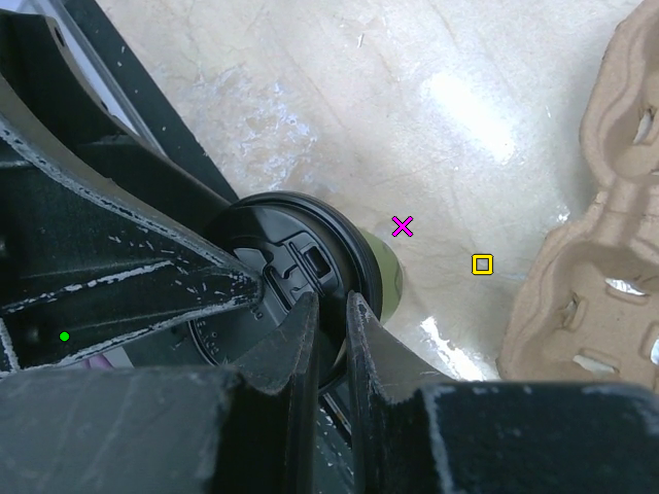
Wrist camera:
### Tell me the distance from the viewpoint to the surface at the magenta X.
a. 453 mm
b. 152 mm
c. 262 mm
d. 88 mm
c. 262 mm

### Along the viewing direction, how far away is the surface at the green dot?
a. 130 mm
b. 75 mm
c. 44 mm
a. 130 mm

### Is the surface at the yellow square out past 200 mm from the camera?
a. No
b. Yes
b. Yes

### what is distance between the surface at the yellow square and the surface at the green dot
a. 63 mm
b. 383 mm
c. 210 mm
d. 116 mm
c. 210 mm

